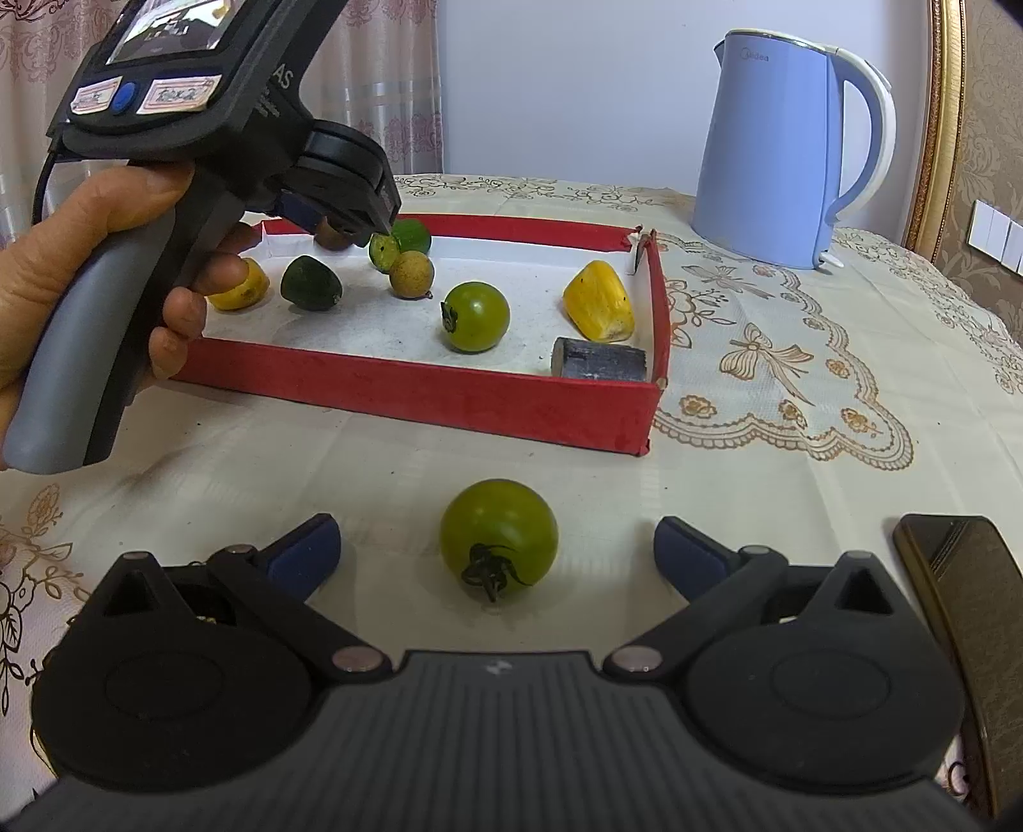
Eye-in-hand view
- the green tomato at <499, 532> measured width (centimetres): 3.5
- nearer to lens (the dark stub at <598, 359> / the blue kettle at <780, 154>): dark stub
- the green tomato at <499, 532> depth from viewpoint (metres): 0.128
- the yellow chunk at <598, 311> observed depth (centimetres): 24.3
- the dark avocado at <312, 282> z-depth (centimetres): 26.4
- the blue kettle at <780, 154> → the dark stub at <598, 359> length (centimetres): 34.2
